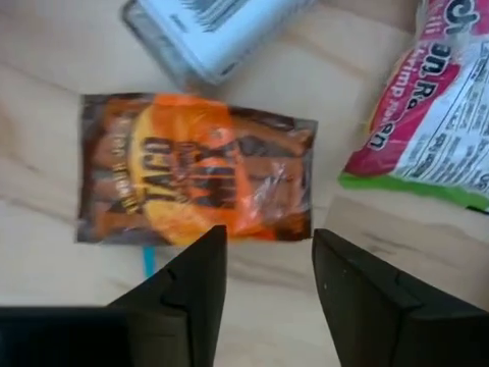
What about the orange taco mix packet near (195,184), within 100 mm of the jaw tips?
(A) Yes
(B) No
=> A
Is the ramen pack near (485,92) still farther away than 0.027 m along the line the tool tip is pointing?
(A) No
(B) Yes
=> B
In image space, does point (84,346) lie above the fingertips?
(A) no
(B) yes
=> A
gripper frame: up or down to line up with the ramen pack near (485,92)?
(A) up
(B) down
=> A
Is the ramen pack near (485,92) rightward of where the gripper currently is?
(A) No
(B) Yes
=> B
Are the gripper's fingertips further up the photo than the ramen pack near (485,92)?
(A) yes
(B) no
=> B
